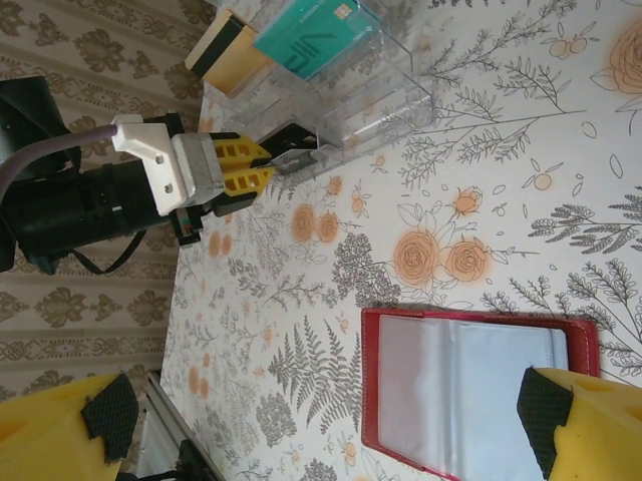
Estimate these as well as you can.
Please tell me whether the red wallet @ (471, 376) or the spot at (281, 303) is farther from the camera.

spot at (281, 303)

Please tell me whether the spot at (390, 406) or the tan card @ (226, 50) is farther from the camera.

tan card @ (226, 50)

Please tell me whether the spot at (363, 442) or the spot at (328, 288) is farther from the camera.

spot at (328, 288)

